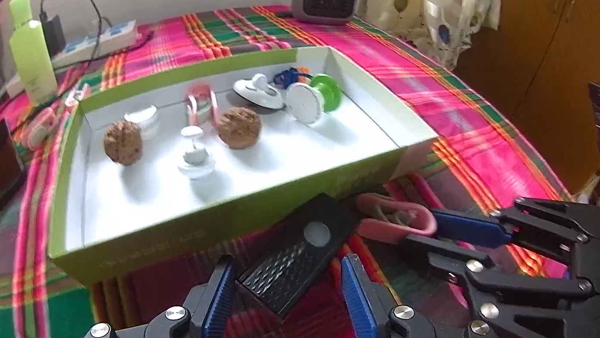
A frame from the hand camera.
With the black remote-like box @ (298, 256) as the destination, does the green-and-white spool travel closer to the camera or farther from the camera? -> closer
Does the white stopper need to be pushed right or left to be horizontally centred in the photo? -> right
Which direction, right or left, gets the green-and-white spool over to the white stopper? -> left
To put the black remote-like box @ (298, 256) where the white stopper is, should it go right or left in the photo? -> left
When the green tray @ (212, 219) is the comparison point, does the green-and-white spool sit closer to the camera or farther from it? -> farther
is the white stopper down or up from the green-and-white spool in the frame -> down
From the camera's view, does the green-and-white spool sit to the right or to the left of the green tray @ (212, 219)? -> right
can you tell me if the green tray @ (212, 219) is down or up from the green-and-white spool in the picture? -> down
